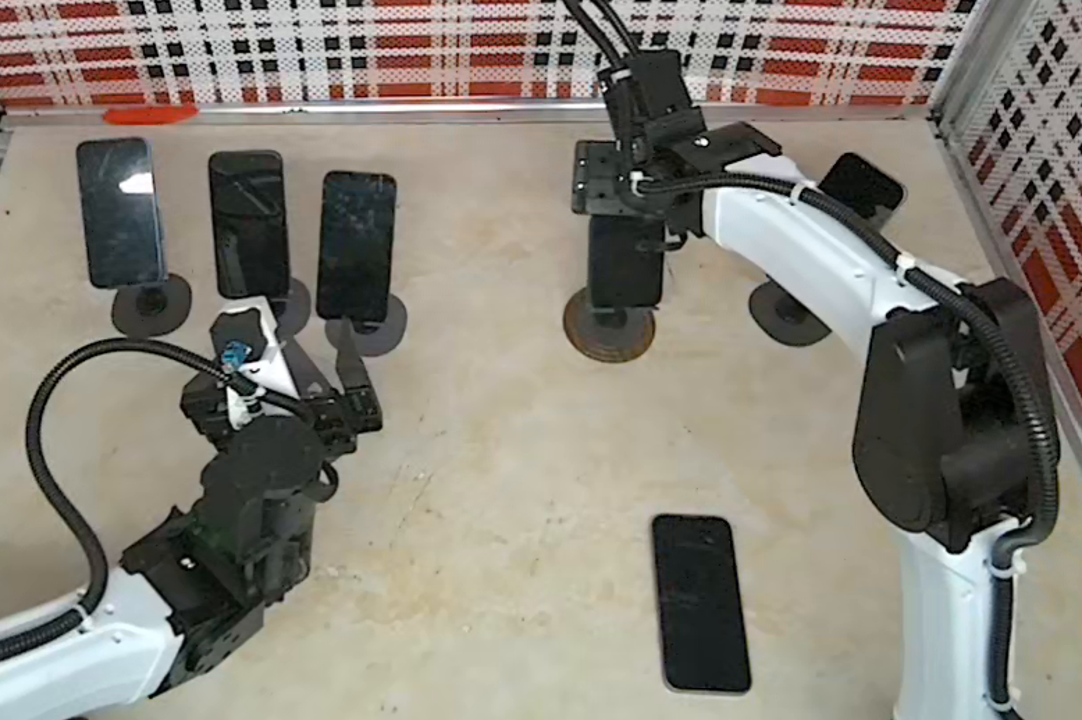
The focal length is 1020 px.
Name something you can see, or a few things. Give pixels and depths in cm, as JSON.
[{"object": "tilted front black phone", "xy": [703, 630], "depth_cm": 84.3}, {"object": "black phone", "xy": [107, 166], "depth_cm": 99.4}, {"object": "stand", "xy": [153, 310], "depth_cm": 104.1}]
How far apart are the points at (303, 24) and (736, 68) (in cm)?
52.9
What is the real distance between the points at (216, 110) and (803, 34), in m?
0.721
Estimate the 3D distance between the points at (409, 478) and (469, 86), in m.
0.537
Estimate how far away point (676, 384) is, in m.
1.032
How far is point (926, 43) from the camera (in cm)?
120.3
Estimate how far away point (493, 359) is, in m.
1.022
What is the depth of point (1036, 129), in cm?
111.2
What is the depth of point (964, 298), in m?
0.564
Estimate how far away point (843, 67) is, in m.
1.237
